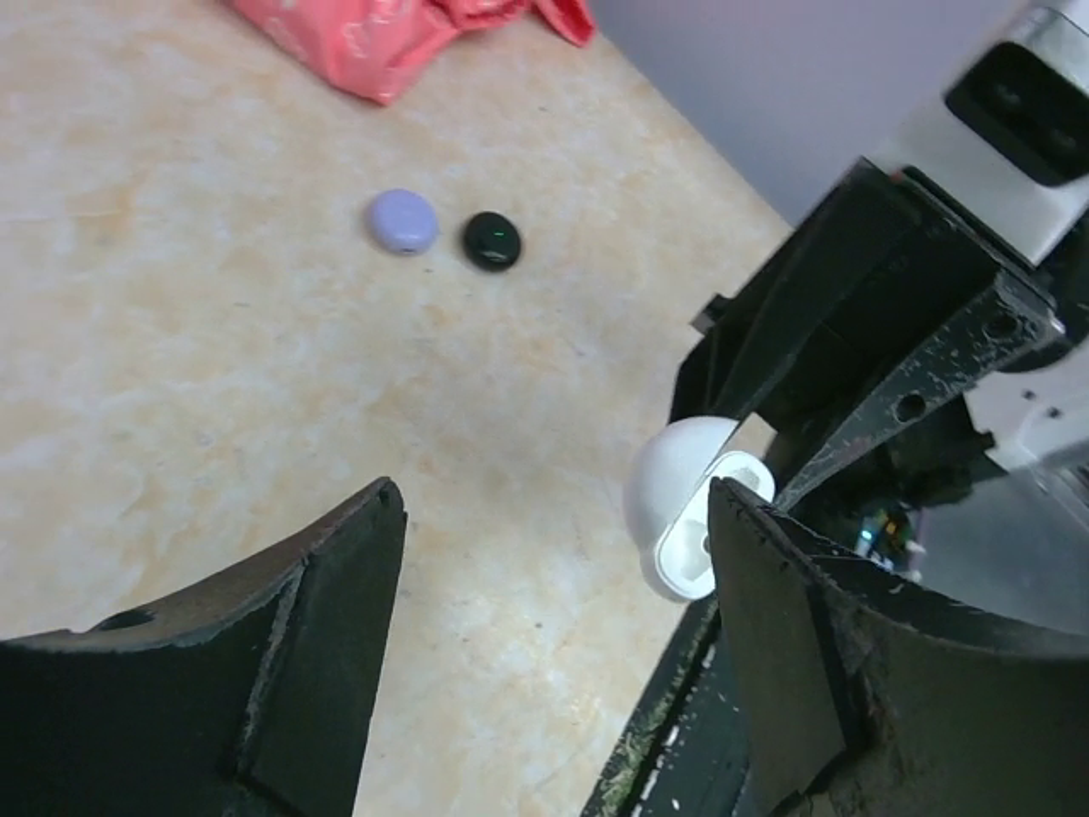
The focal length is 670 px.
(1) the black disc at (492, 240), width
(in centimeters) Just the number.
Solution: 4.6
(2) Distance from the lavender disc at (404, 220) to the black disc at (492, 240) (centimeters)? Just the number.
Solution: 6.8
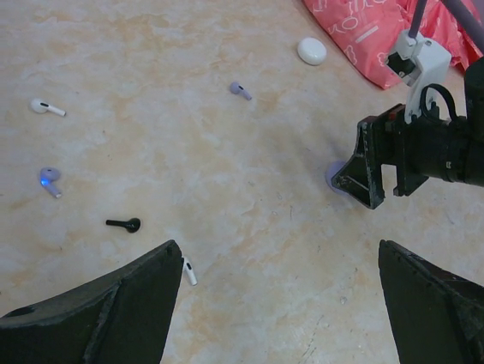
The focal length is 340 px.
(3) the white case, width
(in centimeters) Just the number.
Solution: 4.8
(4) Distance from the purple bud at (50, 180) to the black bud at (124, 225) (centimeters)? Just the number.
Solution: 8.8
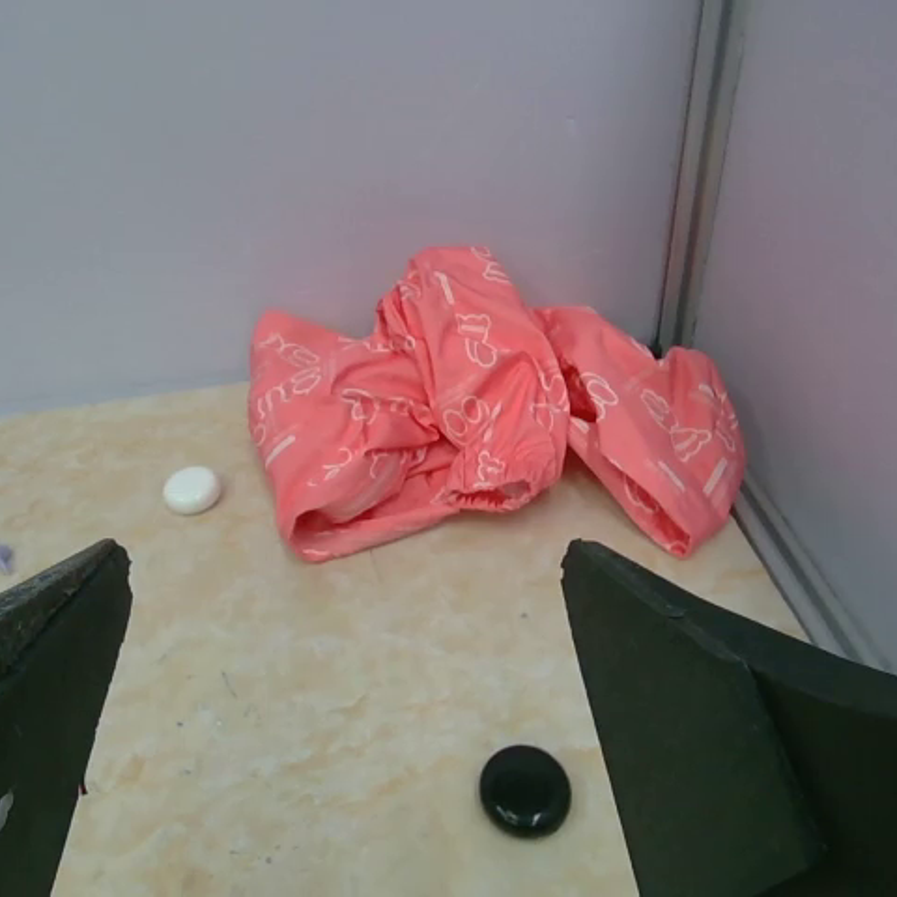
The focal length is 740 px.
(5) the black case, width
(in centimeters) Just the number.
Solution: 4.9
